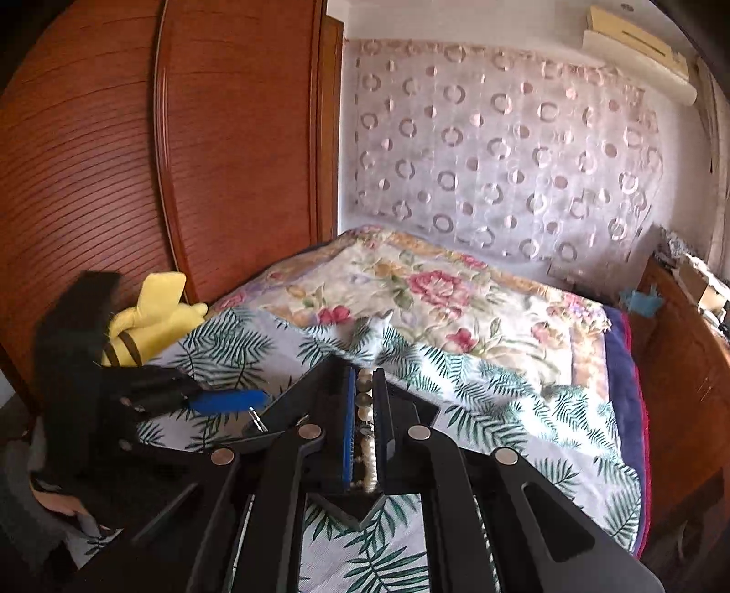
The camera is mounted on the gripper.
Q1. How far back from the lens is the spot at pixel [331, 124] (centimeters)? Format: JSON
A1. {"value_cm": 175.3}

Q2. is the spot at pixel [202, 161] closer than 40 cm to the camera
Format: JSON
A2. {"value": false}

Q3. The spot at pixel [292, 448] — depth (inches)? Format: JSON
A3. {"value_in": 2.7}

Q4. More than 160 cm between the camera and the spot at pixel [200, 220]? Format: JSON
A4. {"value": false}

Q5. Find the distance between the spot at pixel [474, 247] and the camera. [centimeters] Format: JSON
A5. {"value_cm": 189.2}

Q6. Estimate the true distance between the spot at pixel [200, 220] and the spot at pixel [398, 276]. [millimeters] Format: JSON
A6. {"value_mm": 769}

